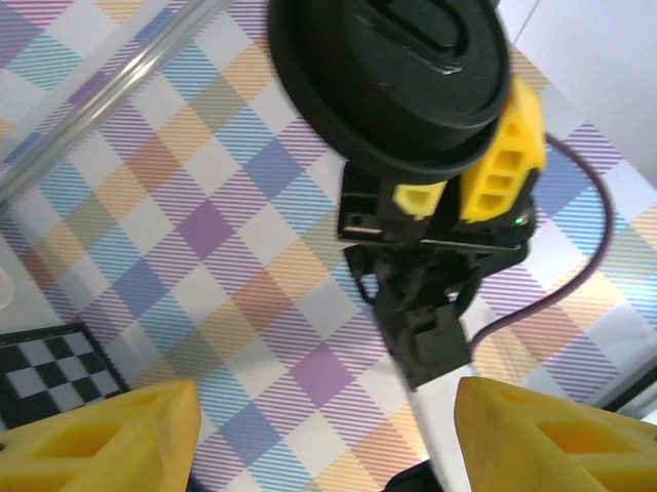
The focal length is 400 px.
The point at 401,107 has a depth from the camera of 11 cm.
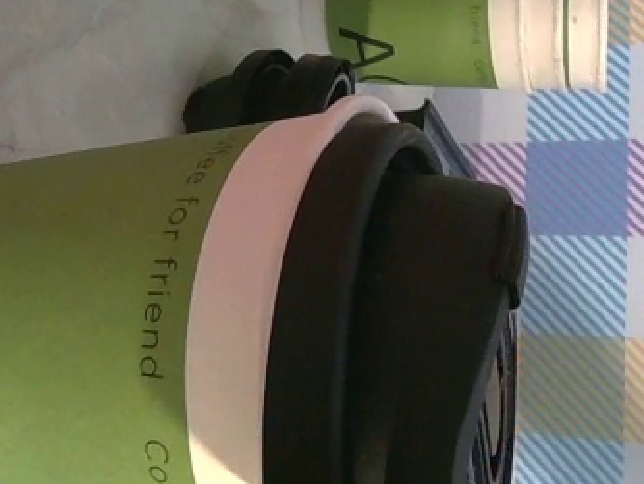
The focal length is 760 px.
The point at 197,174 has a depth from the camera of 12 cm.
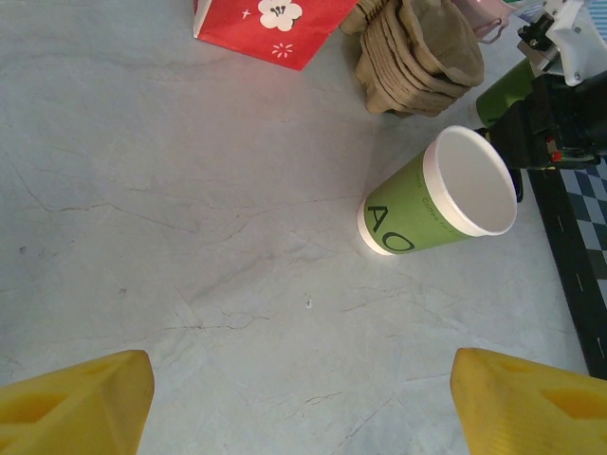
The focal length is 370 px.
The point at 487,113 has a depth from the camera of 49 cm.
